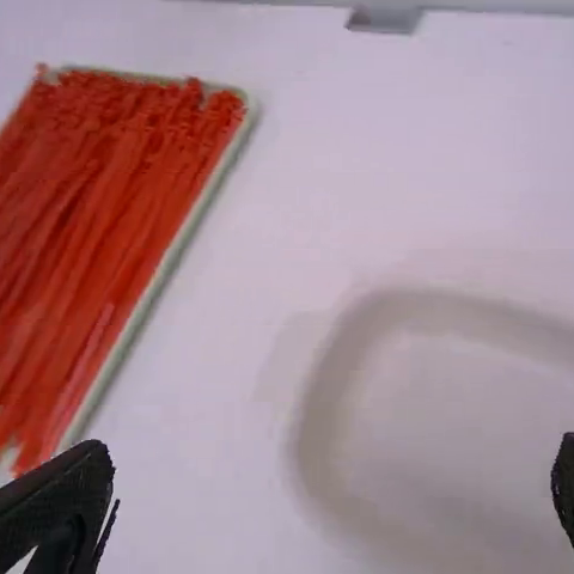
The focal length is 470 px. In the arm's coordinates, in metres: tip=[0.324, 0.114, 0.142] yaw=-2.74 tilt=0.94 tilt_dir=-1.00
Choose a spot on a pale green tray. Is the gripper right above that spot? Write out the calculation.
Pale green tray: at (158, 284)
Going straight down, the gripper lands at: (410, 501)
Error right in the picture ≈ -0.168 m
Error up in the picture ≈ 0.146 m
Picture right, in the arm's axes = (cos(yaw), sin(yaw)) = (cos(-2.74), sin(-2.74)) = (-0.920, -0.391)
Picture up, in the arm's axes = (-sin(yaw), cos(yaw)) = (0.391, -0.920)
Move = error right · picture right + error up · picture up = -0.168 · (-0.920, -0.391) + 0.146 · (0.391, -0.920) = (0.212, -0.069) m
Goal = tip + move = (0.324, 0.114) + (0.212, -0.069) = (0.536, 0.045) m
Distance to move = √(0.212² + (-0.069)²) = 0.223 m
Lined up (within 0.02 m)? 0.223 ≥ 0.02, so no
